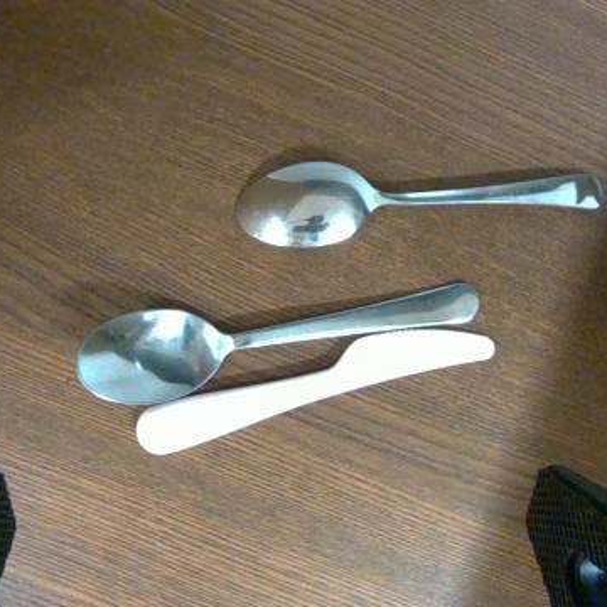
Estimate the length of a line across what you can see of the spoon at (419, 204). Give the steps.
Real size ≈ 18.9 cm
Edge pixels: (238, 204), (599, 204)
Apparent size = 599 − 238 = 361 px
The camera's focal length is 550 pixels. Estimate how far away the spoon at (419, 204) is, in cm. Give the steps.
Distance from the camera = focal length × real size ÷ apparent size = 550 × 18.9 ÷ 361 = 28.8 cm
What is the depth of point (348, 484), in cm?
25.5
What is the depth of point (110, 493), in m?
0.244
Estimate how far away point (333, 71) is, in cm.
28.2
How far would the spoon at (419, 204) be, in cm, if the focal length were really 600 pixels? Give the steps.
Distance from the camera = focal length × real size ÷ apparent size = 600 × 18.9 ÷ 361 = 31.4 cm
